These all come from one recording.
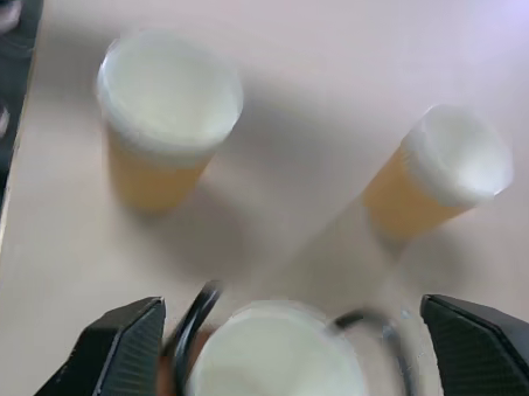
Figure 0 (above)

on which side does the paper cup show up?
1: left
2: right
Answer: 1
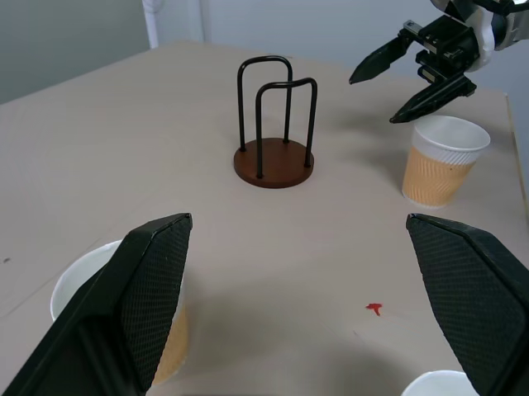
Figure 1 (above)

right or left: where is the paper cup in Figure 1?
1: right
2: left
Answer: 1
